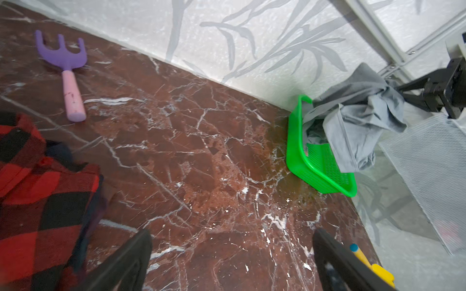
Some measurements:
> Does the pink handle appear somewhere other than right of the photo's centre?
Yes.
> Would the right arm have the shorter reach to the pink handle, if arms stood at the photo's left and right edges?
No.
